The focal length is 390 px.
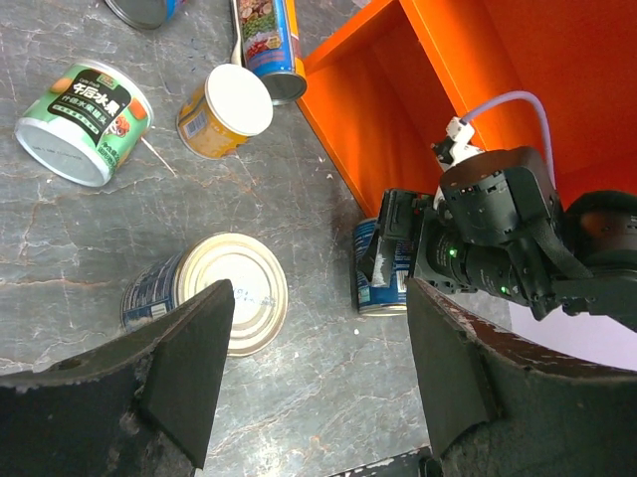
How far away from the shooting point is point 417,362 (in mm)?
129

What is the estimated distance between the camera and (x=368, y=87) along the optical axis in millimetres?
605

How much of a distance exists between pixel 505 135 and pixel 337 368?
33.5cm

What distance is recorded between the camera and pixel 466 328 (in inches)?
3.73

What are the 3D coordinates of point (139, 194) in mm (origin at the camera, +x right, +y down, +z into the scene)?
(-162, -38, 339)

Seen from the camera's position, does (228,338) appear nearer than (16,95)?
Yes

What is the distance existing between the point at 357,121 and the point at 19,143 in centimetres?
40.4

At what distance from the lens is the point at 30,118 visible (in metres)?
0.250

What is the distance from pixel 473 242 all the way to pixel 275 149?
0.846ft

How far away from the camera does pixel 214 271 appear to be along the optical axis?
25.1 cm

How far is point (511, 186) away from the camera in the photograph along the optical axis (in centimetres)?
26.7

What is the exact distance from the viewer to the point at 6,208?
0.894 ft

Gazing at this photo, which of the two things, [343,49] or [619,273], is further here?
[343,49]

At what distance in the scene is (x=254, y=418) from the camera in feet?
1.186

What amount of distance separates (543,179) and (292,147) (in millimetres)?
294

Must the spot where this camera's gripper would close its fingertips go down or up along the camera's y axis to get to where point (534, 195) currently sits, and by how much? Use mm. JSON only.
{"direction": "up", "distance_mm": 48}

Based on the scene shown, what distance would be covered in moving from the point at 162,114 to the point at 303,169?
174 millimetres

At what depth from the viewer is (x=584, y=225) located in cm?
27.7

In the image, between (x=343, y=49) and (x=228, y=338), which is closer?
(x=228, y=338)

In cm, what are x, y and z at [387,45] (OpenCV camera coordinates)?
(10.3, -31.4, 62.9)

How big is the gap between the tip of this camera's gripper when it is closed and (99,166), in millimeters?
209

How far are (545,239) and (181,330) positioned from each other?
10.12 inches

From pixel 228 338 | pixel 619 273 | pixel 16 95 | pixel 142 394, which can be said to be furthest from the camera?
pixel 16 95

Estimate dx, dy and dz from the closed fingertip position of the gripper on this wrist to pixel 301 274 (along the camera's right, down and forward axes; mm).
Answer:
(-24, 23, 293)

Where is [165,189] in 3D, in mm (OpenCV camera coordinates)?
(-146, -45, 356)

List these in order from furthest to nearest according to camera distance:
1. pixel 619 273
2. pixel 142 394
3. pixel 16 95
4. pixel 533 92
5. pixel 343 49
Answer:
pixel 533 92, pixel 343 49, pixel 16 95, pixel 619 273, pixel 142 394

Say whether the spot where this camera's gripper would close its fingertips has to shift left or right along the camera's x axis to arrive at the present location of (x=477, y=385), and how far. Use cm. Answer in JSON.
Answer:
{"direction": "right", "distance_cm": 3.3}
